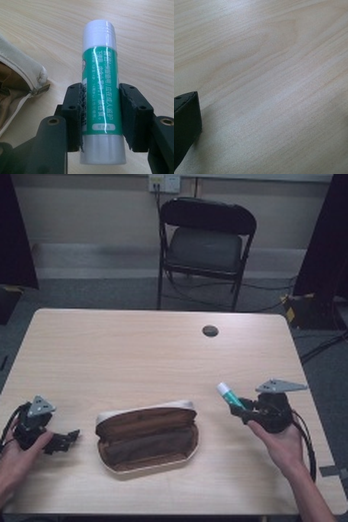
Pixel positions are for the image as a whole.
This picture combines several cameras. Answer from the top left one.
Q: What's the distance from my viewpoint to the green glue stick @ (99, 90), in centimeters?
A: Roughly 9.1 cm.
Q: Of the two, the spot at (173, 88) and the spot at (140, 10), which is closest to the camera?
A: The spot at (173, 88) is the nearer one.
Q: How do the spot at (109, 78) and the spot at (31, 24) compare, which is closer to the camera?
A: The spot at (109, 78) is closer.
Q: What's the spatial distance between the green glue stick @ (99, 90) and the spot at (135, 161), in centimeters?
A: Around 9.9 cm.
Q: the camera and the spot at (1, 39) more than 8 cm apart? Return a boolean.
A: true
